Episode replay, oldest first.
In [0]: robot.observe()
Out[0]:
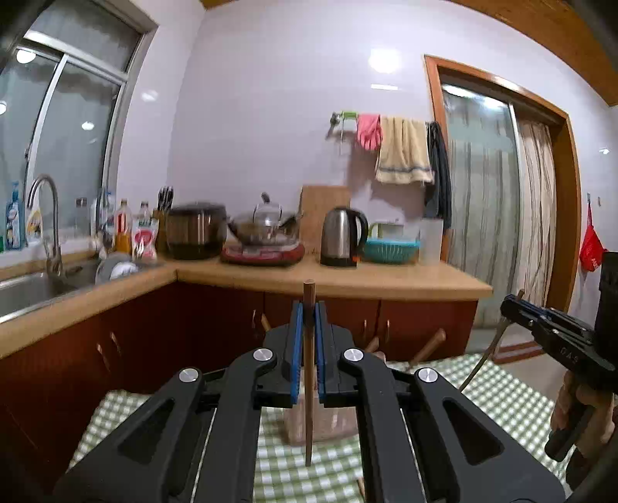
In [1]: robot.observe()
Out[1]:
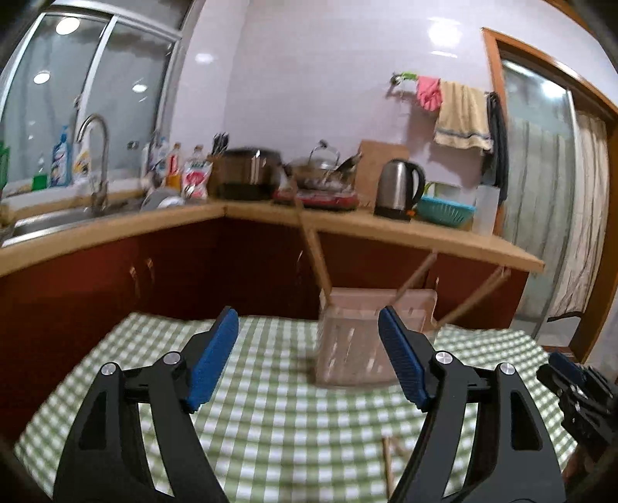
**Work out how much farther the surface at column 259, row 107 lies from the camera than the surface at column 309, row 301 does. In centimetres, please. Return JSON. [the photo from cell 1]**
{"value_cm": 48.6}

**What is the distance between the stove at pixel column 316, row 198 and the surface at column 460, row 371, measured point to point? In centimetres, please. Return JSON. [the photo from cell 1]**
{"value_cm": 80.5}

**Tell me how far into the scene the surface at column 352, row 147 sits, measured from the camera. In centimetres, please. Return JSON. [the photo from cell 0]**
{"value_cm": 117.6}

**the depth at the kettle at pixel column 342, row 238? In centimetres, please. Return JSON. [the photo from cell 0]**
{"value_cm": 89.3}

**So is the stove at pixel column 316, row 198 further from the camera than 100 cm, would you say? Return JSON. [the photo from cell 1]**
{"value": false}

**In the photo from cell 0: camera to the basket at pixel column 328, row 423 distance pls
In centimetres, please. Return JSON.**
{"value_cm": 31.0}

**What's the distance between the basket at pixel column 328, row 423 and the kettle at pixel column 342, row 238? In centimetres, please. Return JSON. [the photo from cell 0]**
{"value_cm": 67.4}

